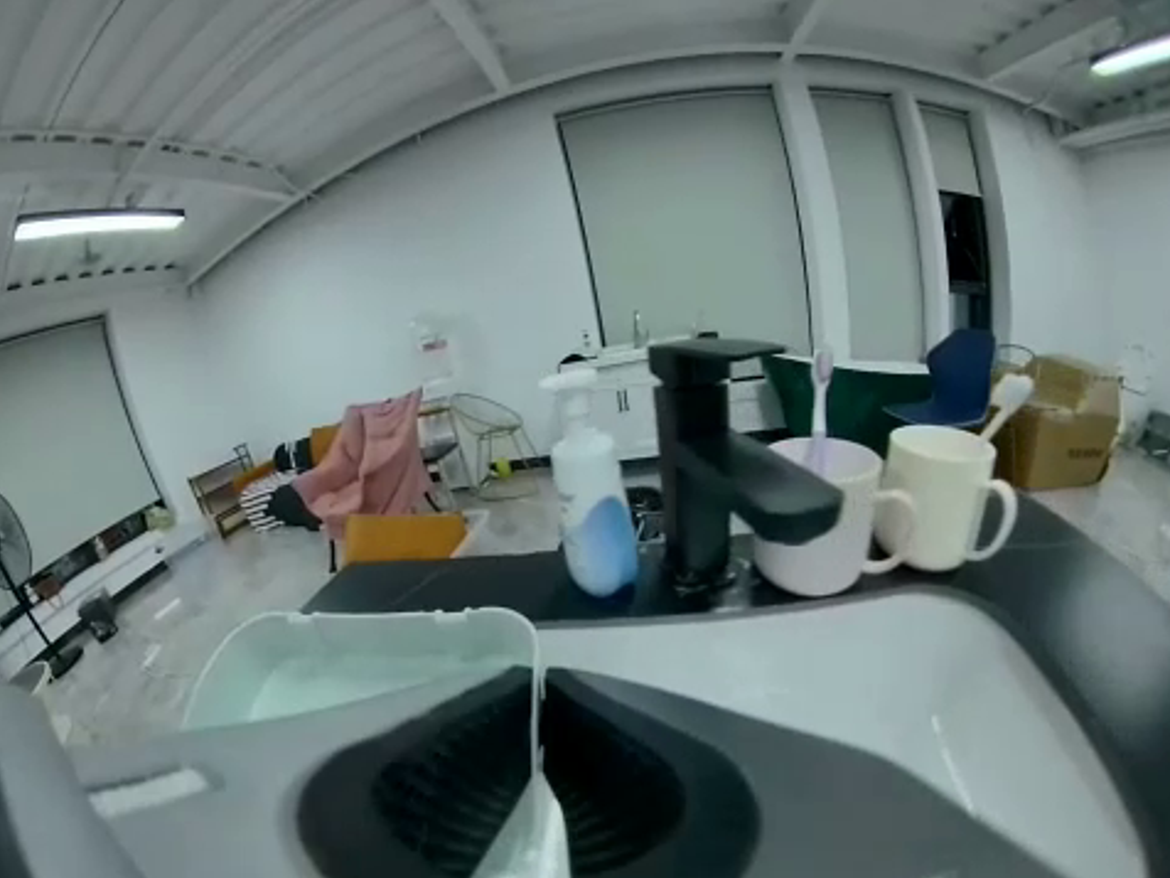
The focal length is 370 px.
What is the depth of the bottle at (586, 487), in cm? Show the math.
True size ≈ 16.2 cm
Edge pixels: (562, 373), (610, 594)
Size in the image = sqrt((610 - 562)^2 + (594 - 373)^2) = 226 px
Depth = focal length * true size / size in the image = 370 * 16.2 / 226 = 26.5 cm
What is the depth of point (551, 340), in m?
2.56
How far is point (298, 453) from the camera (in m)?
3.27
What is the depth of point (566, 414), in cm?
24.3
